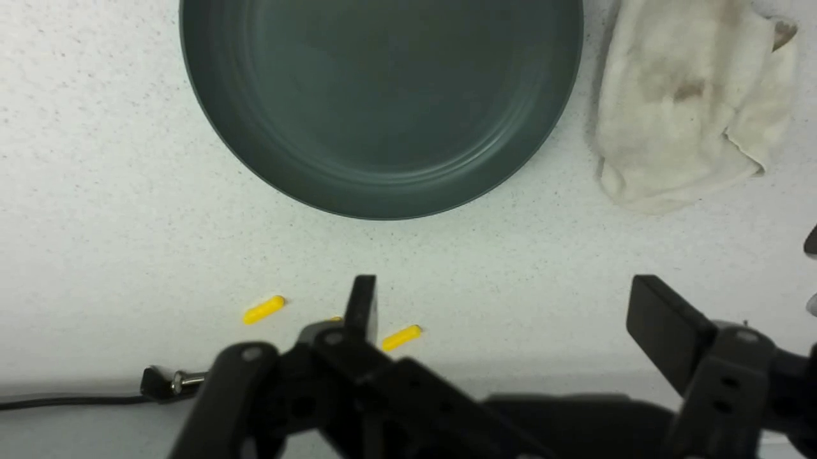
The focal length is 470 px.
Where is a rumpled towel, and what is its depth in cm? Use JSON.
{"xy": [683, 108], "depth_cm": 36.3}
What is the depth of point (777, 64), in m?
0.34
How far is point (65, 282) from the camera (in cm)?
48.8
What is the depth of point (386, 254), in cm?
47.0
